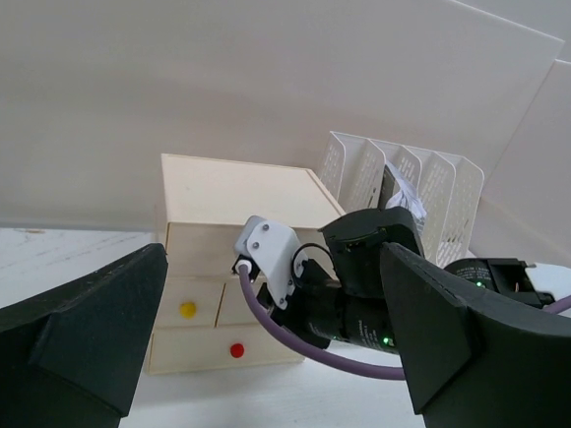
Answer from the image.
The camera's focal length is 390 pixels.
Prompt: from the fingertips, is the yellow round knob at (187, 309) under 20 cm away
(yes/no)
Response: No.

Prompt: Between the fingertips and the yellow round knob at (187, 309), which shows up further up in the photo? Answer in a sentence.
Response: The fingertips are further up in the photo.

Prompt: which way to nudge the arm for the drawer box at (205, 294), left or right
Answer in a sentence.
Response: For alignment with the drawer box at (205, 294), the direction of travel is left.

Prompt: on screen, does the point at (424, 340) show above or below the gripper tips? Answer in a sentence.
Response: The point at (424, 340) appears below the gripper tips in the 2D image.

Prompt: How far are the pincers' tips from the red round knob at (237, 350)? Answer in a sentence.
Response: The red round knob at (237, 350) is located 16.1 in from the end effector's fingertips.

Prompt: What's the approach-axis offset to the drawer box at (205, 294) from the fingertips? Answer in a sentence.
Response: The fingertips would draw level with the drawer box at (205, 294) after a forward move of 4.9 in.

